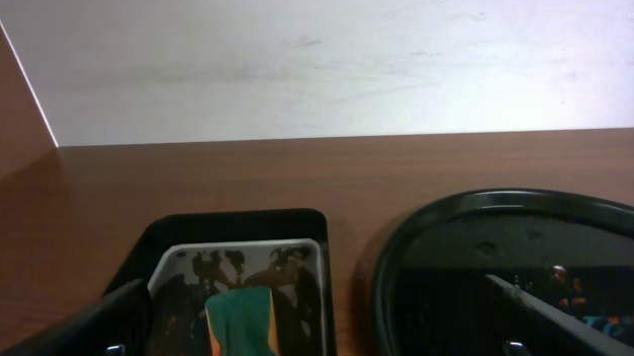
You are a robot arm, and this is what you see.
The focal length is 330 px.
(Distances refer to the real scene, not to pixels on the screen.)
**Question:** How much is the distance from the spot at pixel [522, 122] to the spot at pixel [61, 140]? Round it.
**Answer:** Roughly 91 centimetres

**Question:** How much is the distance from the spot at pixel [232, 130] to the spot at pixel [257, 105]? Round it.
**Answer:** Roughly 7 centimetres

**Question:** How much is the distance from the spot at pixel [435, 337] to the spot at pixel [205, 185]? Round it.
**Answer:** Roughly 37 centimetres

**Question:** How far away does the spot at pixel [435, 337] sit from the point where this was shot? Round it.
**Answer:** Roughly 26 centimetres

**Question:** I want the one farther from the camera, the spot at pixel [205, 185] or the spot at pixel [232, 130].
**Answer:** The spot at pixel [232, 130]

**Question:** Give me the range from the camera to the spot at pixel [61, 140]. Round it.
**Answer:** Roughly 66 centimetres

